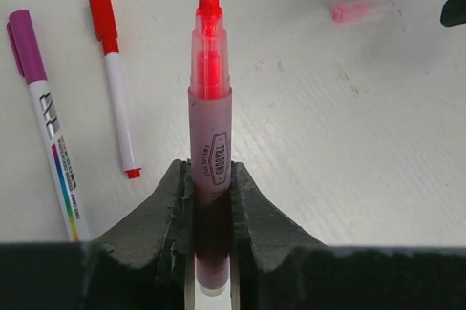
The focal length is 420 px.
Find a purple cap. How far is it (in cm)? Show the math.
Pixel: (18, 27)
Edge pixels: (15, 12), (34, 81)
Size in the image = sqrt((34 - 15)^2 + (81 - 12)^2) = 72 px
Real size ≈ 4.0 cm
Distance from the camera = focal length * real size / size in the image = 420 * 4.0 / 72 = 23.3 cm
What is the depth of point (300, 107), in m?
0.259
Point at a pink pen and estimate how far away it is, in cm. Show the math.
Pixel: (209, 90)
Edge pixels: (191, 140), (230, 140)
Size in the image = 230 - 191 = 39 px
Real size ≈ 1.0 cm
Distance from the camera = focal length * real size / size in the image = 420 * 1.0 / 39 = 10.8 cm
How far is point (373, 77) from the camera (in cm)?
27.0
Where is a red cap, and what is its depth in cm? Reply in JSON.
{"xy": [99, 1], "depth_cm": 23.3}
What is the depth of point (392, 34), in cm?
27.8
